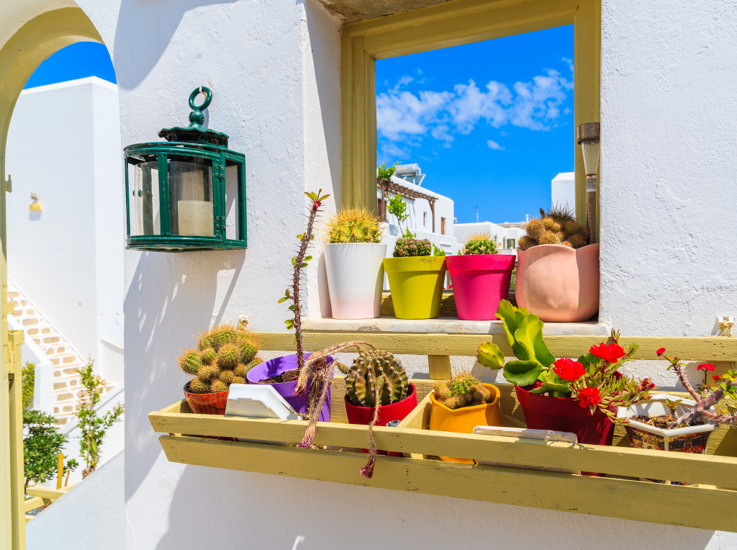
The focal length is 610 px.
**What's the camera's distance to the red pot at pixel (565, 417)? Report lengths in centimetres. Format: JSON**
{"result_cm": 105.2}

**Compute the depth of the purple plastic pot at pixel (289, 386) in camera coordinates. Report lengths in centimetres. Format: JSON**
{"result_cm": 121.8}

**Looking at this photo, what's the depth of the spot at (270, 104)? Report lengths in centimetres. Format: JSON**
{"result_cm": 148.0}

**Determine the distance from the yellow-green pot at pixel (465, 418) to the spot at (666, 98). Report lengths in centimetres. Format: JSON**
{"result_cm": 72.6}

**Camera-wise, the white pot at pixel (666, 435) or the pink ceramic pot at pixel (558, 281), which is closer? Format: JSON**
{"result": "white pot"}

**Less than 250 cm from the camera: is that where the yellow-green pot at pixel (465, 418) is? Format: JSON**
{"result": true}

